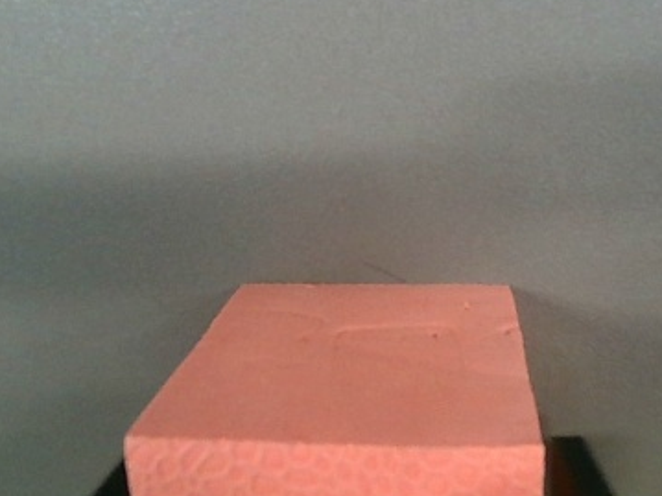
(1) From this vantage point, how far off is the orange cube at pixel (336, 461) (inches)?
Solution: ~4.0 in.
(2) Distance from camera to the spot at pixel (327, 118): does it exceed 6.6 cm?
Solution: Yes.
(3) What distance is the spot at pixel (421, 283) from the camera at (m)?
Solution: ~0.158 m.
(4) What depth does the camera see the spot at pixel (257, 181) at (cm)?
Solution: ~15.8 cm.
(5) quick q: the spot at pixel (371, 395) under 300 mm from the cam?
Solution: Yes.
